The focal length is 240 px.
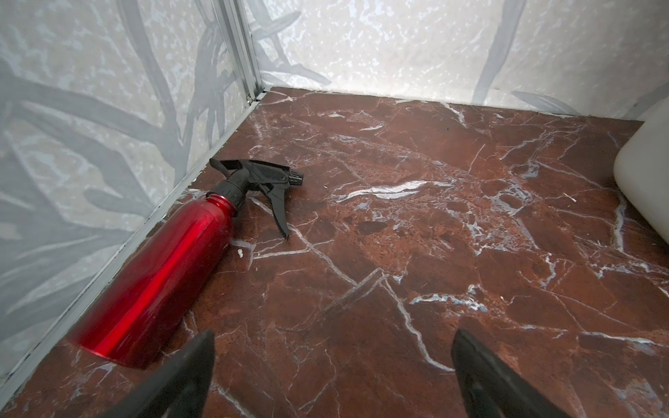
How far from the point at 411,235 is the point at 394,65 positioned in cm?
28.5

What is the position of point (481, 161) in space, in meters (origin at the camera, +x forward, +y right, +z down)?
(0.276, 0.169, -0.051)

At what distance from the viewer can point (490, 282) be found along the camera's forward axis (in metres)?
0.190

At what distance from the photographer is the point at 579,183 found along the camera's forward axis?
0.250m

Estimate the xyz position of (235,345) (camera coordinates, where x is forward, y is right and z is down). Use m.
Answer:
(0.169, -0.070, 0.090)

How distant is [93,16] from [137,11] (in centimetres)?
4.9

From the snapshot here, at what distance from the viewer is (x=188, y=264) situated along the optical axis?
6.79 inches

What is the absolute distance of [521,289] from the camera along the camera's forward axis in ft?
0.610

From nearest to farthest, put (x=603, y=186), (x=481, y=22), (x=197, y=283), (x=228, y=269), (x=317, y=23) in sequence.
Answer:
(x=197, y=283), (x=228, y=269), (x=603, y=186), (x=481, y=22), (x=317, y=23)

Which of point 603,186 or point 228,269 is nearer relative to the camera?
point 228,269

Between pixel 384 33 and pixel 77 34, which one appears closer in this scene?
pixel 77 34

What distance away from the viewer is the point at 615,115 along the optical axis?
0.344 meters

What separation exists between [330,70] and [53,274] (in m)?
0.423

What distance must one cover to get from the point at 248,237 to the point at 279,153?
11.7 cm

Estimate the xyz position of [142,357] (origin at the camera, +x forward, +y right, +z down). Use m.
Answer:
(0.149, -0.120, 0.087)

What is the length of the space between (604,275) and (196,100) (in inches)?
19.25

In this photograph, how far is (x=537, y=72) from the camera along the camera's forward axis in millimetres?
339

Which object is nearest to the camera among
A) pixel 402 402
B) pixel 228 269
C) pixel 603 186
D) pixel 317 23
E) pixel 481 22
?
pixel 402 402

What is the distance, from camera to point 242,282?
0.197 meters

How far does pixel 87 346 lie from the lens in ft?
0.429

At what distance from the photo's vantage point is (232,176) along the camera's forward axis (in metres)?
0.226

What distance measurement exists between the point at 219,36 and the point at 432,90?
0.345 metres

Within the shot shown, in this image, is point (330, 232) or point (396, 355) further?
point (330, 232)
